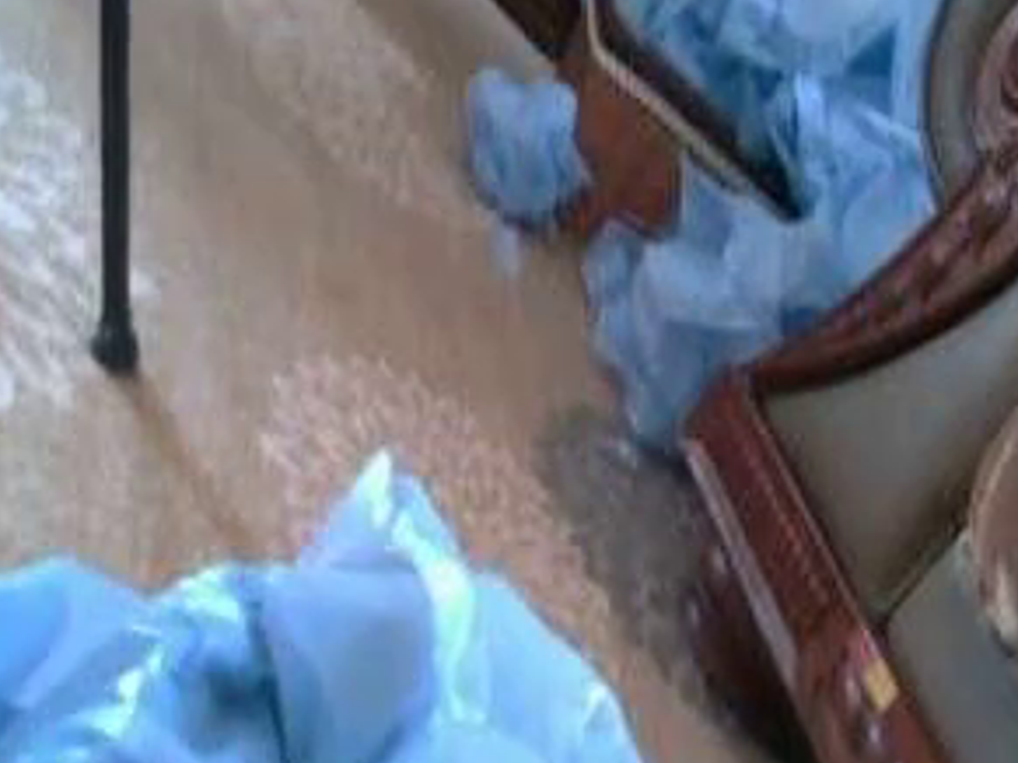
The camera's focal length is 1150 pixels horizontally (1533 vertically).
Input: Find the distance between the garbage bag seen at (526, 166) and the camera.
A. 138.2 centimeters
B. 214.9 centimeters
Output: A
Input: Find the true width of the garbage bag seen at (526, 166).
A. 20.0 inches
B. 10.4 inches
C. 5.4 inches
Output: C
